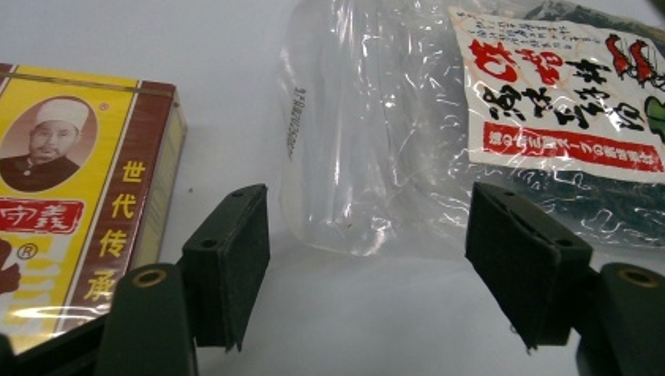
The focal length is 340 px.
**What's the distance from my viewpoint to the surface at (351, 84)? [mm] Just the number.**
164

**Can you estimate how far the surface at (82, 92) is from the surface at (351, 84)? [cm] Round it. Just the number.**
11

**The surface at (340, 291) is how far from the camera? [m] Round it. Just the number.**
0.12

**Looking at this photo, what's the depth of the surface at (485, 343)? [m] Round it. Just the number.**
0.12

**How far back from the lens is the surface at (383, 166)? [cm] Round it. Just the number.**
14

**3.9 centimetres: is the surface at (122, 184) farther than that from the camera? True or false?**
True

